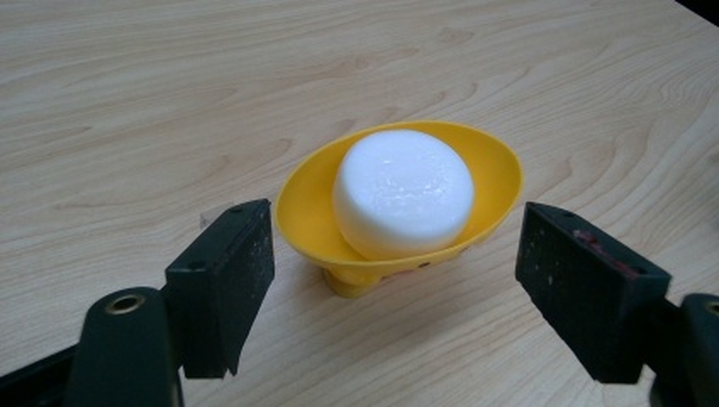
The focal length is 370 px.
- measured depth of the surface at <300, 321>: 0.189 metres.
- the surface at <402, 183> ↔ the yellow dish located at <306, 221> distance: 0.051 metres.
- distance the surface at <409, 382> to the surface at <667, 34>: 0.467 metres.
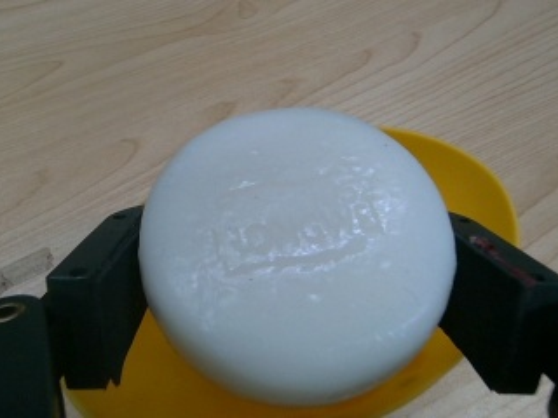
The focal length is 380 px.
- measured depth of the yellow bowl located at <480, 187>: 0.118 metres.
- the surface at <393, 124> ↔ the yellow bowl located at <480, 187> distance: 0.082 metres.
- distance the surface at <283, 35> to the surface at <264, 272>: 0.178 metres.
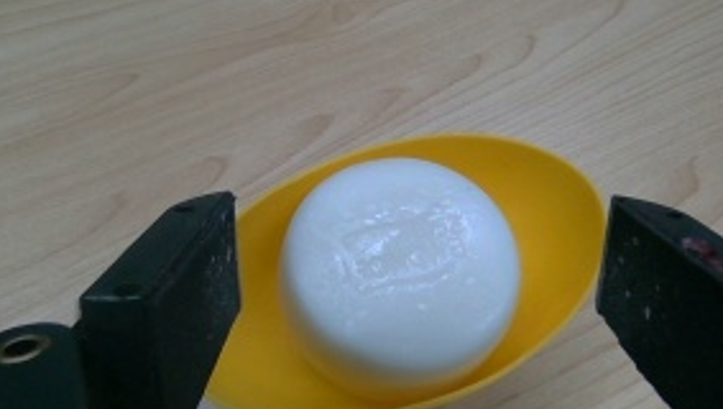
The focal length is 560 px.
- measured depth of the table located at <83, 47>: 0.263 metres.
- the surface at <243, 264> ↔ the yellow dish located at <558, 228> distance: 0.096 metres.
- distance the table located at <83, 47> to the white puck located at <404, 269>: 0.209 metres.
